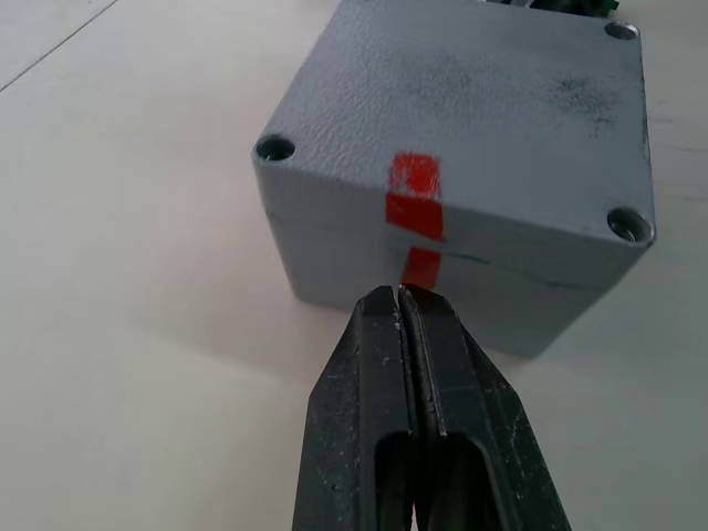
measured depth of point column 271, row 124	8.3 cm
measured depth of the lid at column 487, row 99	9.2 cm
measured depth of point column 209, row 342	11.8 cm
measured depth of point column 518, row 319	10.0 cm
